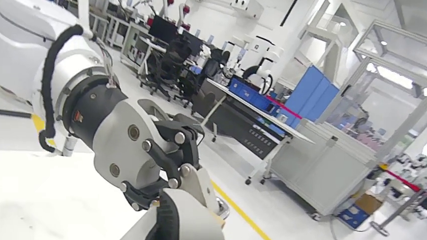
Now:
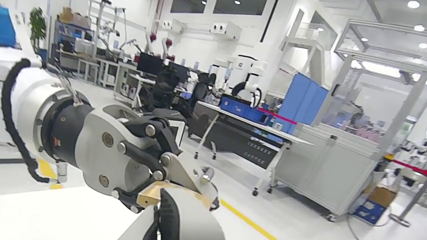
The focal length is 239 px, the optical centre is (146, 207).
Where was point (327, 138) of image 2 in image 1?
[328, 138]
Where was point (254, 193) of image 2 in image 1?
[247, 182]
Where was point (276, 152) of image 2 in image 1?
[276, 145]
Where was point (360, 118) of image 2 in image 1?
[364, 123]
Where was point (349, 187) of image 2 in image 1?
[339, 189]
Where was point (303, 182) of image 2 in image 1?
[296, 178]
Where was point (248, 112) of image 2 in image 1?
[255, 98]
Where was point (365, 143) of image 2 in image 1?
[363, 149]
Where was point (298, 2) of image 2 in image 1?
out of view
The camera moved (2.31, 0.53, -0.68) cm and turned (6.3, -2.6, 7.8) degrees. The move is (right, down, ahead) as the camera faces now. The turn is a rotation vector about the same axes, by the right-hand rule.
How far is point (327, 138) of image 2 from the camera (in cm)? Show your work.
In image 1: (328, 138)
Lens distortion: too large to triangulate
Depth ≈ 279.9 cm
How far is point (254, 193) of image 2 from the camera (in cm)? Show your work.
In image 1: (247, 182)
Lens distortion: small
Without the rotation = (247, 182) rotated by (-6.3, 2.6, -7.8) degrees = (256, 194)
Shift in x = 256 - 254 = 2 px, too small to triangulate
Depth ≈ 293.0 cm
